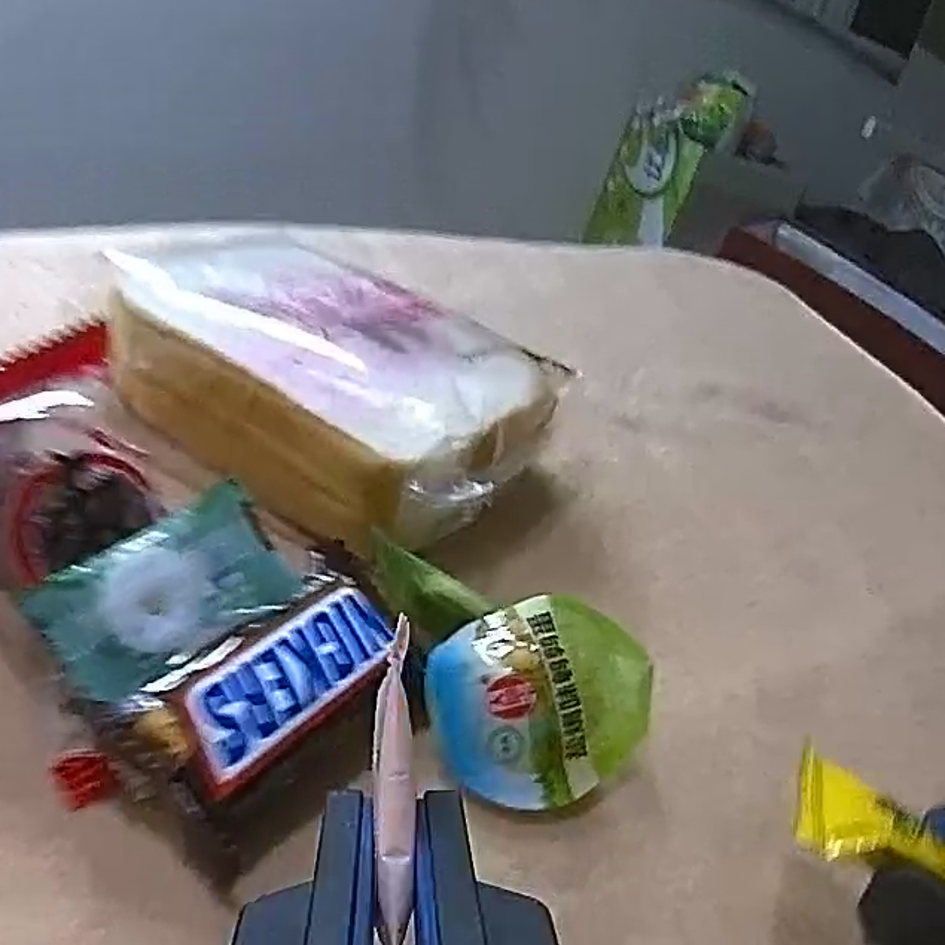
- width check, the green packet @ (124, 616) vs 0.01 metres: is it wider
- yes
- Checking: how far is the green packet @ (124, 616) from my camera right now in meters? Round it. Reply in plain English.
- It's about 0.15 metres away.
